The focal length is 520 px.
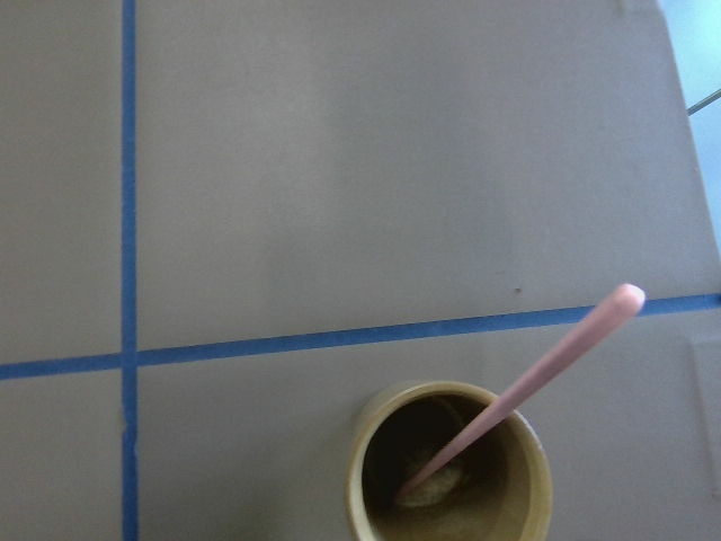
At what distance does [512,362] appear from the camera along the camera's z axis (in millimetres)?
343

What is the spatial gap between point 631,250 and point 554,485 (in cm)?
16.5

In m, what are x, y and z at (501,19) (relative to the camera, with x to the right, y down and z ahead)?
(0.105, -0.186, 0.389)

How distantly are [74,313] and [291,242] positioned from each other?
0.493 feet

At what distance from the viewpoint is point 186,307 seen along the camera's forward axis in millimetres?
347

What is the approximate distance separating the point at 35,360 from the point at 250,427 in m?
0.148

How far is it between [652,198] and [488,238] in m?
0.121

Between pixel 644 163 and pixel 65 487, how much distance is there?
443 mm

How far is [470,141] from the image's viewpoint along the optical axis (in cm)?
37.1

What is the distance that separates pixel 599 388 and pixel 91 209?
14.27 inches

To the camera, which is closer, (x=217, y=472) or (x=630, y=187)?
(x=217, y=472)

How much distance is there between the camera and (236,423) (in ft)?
1.096

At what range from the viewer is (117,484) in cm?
32.6

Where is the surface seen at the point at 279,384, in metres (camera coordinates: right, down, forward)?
(-0.053, 0.075, 0.339)

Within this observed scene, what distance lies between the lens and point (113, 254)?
0.353 metres

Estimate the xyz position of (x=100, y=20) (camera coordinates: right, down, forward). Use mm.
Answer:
(-194, -184, 386)

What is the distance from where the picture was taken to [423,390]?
21.4 centimetres

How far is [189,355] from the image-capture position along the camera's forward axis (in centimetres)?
34.2

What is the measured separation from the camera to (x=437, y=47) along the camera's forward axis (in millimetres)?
385

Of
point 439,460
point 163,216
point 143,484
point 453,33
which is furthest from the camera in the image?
point 453,33

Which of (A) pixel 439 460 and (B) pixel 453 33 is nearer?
(A) pixel 439 460

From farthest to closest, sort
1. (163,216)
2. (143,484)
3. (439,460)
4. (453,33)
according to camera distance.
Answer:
(453,33) > (163,216) > (143,484) > (439,460)
